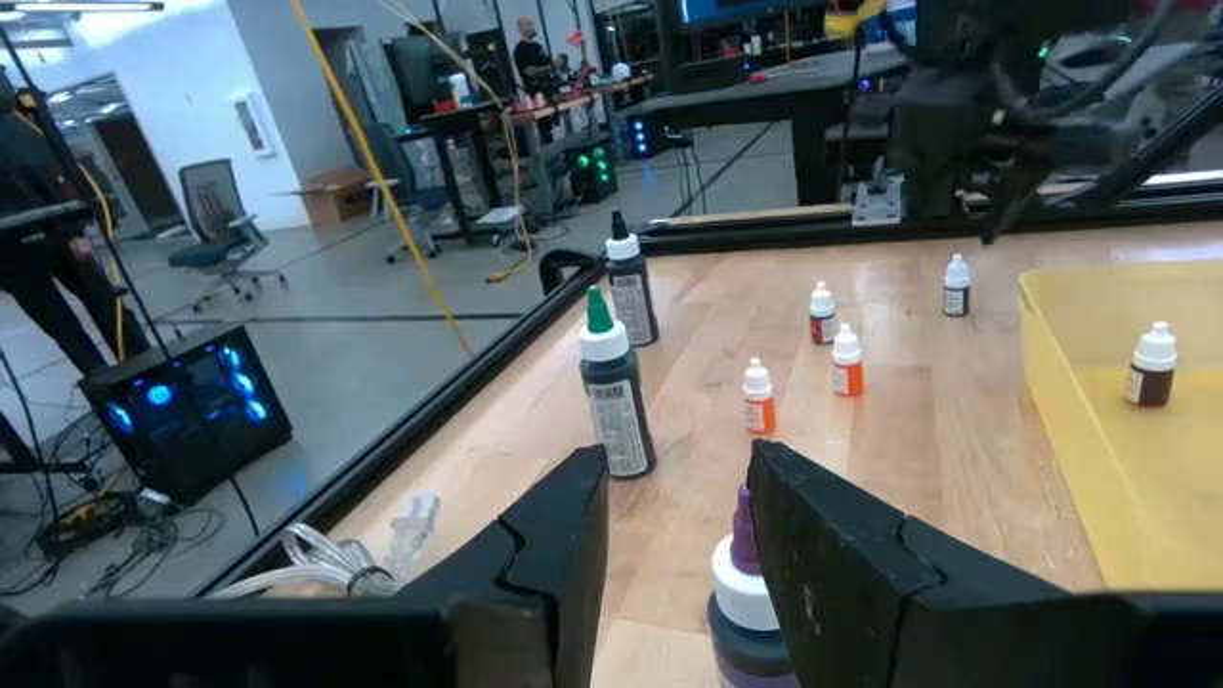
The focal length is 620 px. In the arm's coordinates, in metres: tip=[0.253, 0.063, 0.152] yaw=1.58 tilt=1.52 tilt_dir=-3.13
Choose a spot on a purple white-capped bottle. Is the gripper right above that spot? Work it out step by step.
Purple white-capped bottle: at (746, 574)
Spot straight below the gripper: below the picture
Gap right in the picture ~ 0.018 m
Gap up in the picture ~ 0.073 m
Picture right, in the arm's axes = (cos(yaw), sin(yaw)) = (cos(1.58), sin(1.58)) = (-0.009, 1.000)
Picture up, in the arm's axes = (-sin(yaw), cos(yaw)) = (-1.000, -0.009)
Move = gap right * picture right + gap up * picture up = 0.018 * (-0.009, 1.000) + 0.073 * (-1.000, -0.009) = (-0.073, 0.017) m
New position = tip + move = (0.253, 0.063) + (-0.073, 0.017) = (0.180, 0.080) m
Distance to move = sqrt((-0.073)**2 + 0.017**2) = 0.075 m
Lined up (within 0.02 m)? 0.075 >= 0.02, so no
